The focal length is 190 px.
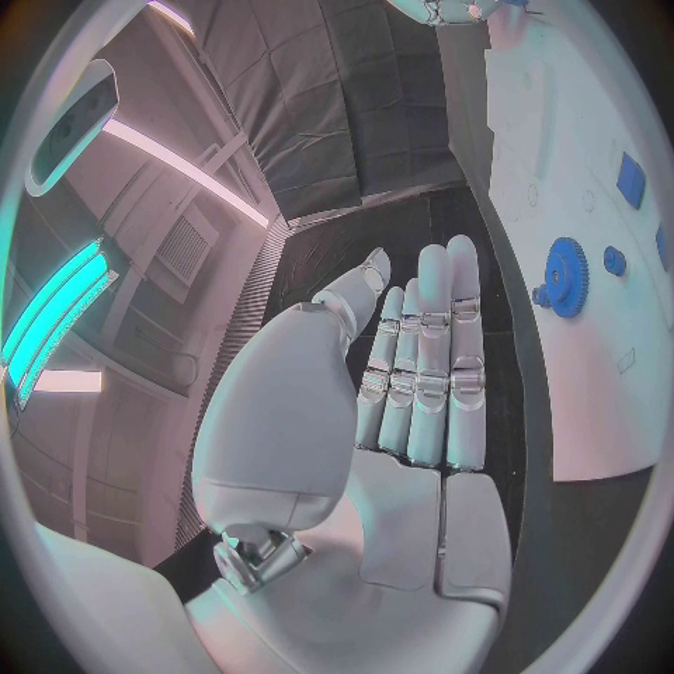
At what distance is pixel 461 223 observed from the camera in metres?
0.765

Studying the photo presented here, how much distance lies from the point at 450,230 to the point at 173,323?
2.087m

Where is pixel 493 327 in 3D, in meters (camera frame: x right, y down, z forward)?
(0.598, -0.035, 0.601)

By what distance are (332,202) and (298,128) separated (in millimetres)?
472

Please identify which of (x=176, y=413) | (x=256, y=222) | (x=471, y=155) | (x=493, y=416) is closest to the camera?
(x=471, y=155)

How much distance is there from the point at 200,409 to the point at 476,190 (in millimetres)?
1598

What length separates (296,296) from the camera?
41.56 inches

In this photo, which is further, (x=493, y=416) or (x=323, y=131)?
(x=323, y=131)

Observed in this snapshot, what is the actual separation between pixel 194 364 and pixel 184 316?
469mm

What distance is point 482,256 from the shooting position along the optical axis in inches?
26.88

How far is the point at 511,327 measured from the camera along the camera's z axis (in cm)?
56.2

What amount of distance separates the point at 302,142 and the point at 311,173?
0.601 feet

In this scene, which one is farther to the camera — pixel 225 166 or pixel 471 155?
pixel 225 166

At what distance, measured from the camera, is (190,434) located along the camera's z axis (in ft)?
3.335

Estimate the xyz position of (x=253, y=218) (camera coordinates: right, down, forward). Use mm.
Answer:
(-859, -955, 1623)

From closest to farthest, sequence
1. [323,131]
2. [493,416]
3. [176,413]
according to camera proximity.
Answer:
[493,416] → [323,131] → [176,413]

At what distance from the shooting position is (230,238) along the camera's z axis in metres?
1.807

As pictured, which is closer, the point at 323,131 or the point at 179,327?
the point at 323,131

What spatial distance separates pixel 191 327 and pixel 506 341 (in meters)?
2.092

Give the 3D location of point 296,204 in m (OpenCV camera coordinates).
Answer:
(-0.325, -0.807, 1.267)

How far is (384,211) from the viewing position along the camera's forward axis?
1.035 m

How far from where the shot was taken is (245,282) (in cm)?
141.9

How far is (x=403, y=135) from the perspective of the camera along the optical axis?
2.413ft
